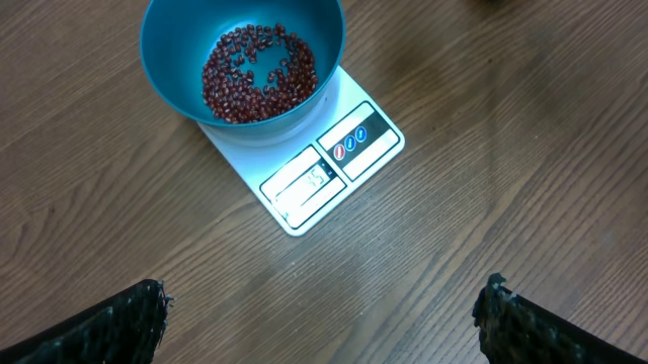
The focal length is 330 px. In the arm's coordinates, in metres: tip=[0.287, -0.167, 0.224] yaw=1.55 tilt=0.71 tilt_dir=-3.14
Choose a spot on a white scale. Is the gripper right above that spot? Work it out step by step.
White scale: at (305, 165)
Going straight down, the gripper lands at: (328, 277)
Error right in the image: about -0.024 m
Error up in the image: about 0.108 m
Image right, in the arm's axes = (cos(yaw), sin(yaw)) = (cos(1.55), sin(1.55)) = (0.021, 1.000)
Image up, in the arm's axes = (-sin(yaw), cos(yaw)) = (-1.000, 0.021)
Move = error right * image right + error up * image up = -0.024 * (0.021, 1.000) + 0.108 * (-1.000, 0.021) = (-0.109, -0.022) m
Goal = tip + move = (0.287, -0.167) + (-0.109, -0.022) = (0.178, -0.189) m
Distance to move = sqrt((-0.109)^2 + (-0.022)^2) = 0.111 m
Lined up (within 0.02 m)? 0.111 >= 0.02, so no
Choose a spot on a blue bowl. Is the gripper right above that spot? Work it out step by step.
Blue bowl: at (185, 24)
Going straight down, the gripper lands at: (328, 277)
Error right in the image: about -0.136 m
Error up in the image: about 0.227 m
Image right, in the arm's axes = (cos(yaw), sin(yaw)) = (cos(1.55), sin(1.55)) = (0.021, 1.000)
Image up, in the arm's axes = (-sin(yaw), cos(yaw)) = (-1.000, 0.021)
Move = error right * image right + error up * image up = -0.136 * (0.021, 1.000) + 0.227 * (-1.000, 0.021) = (-0.230, -0.131) m
Goal = tip + move = (0.287, -0.167) + (-0.230, -0.131) = (0.057, -0.298) m
Distance to move = sqrt((-0.230)^2 + (-0.131)^2) = 0.265 m
Lined up (within 0.02 m)? 0.265 >= 0.02, so no
